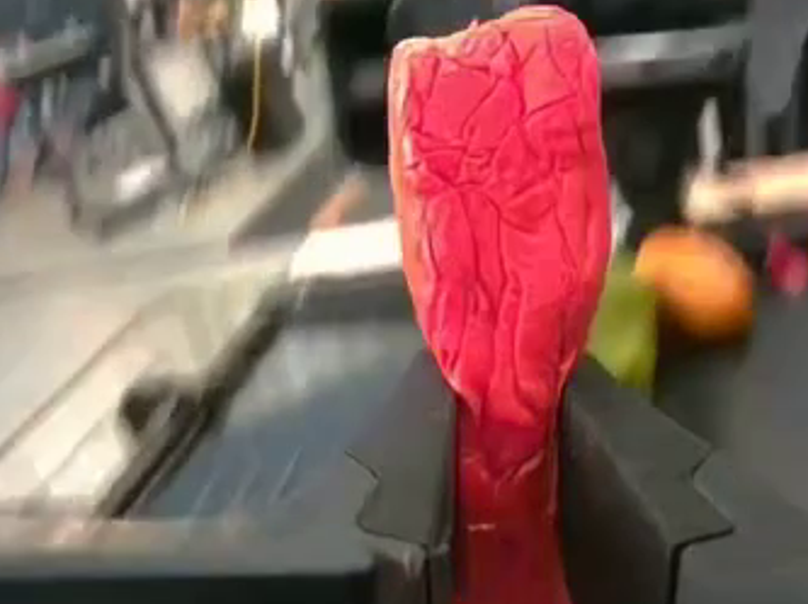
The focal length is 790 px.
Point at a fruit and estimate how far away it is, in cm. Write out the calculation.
Position in the image: (690, 265)
Edges: (665, 311), (733, 252)
Size in the image = √((733 − 665)² + (311 − 252)²) = 90 px
True size ≈ 6.1 cm
Distance = focal length × true size ÷ size in the image = 790 × 6.1 ÷ 90 = 53.5 cm
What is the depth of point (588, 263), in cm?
9.2
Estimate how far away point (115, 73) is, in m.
4.067
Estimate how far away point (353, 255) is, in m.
0.790
